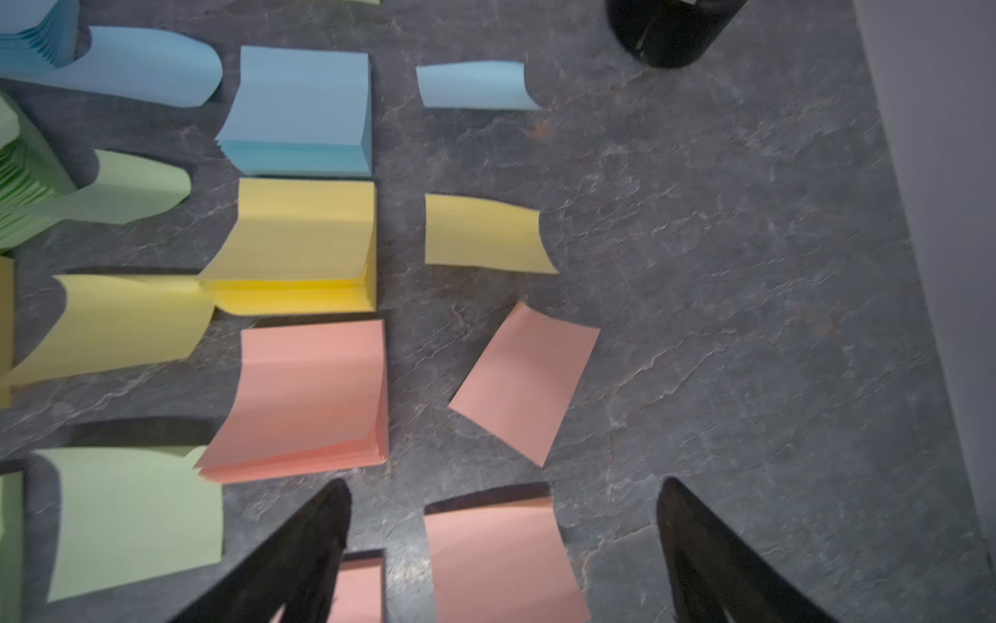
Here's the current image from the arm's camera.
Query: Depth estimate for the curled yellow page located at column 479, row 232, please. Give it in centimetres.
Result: ~23.0 cm.
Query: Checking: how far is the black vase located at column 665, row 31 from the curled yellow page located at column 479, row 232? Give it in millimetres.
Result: ~190 mm.
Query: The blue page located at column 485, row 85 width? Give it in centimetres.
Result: ~3.3 cm.
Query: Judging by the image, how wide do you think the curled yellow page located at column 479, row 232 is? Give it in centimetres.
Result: ~4.3 cm.
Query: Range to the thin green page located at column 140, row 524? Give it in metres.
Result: ~0.186 m.
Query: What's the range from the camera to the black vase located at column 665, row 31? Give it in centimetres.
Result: ~24.8 cm.
